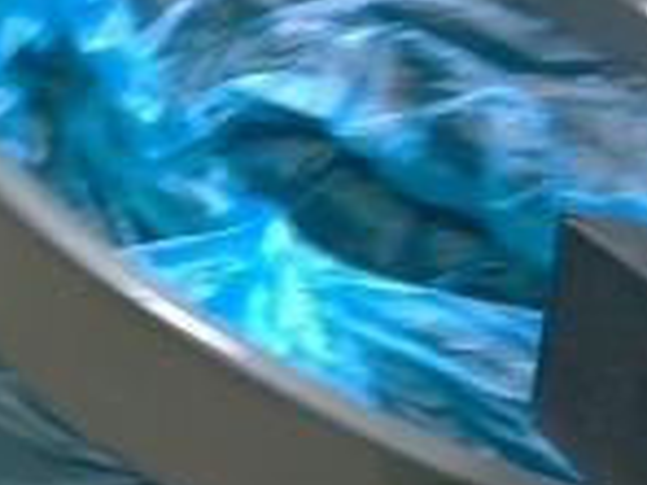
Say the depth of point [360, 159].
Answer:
0.279 m
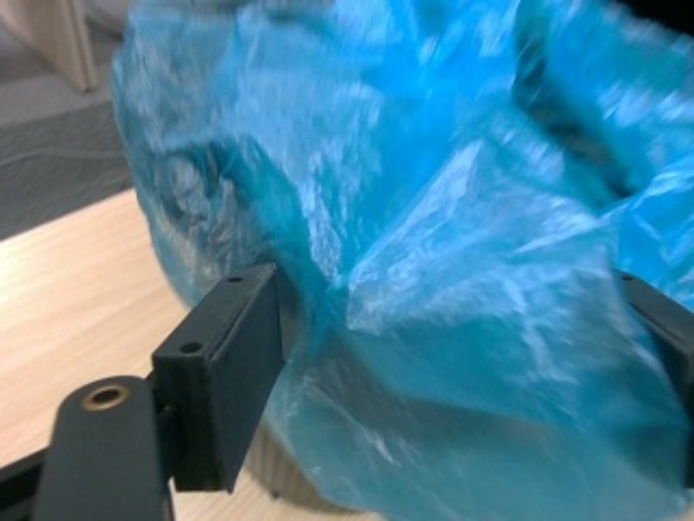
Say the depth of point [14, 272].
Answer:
0.409 m
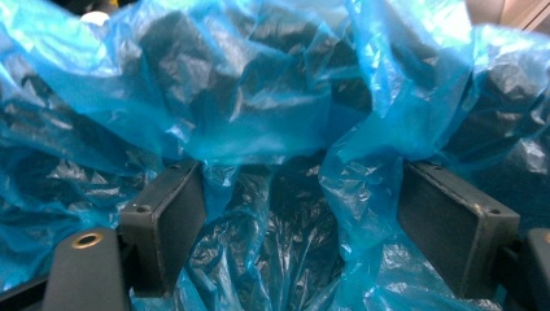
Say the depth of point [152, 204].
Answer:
0.070 m
